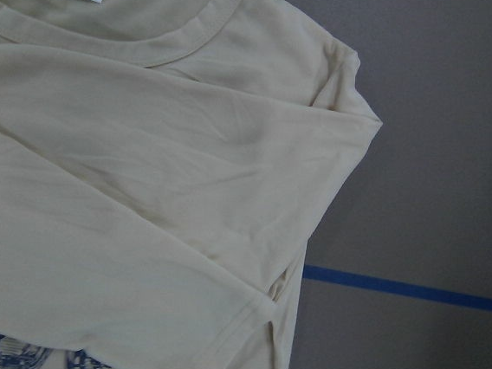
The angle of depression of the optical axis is 80°.
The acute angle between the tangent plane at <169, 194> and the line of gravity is 89°.
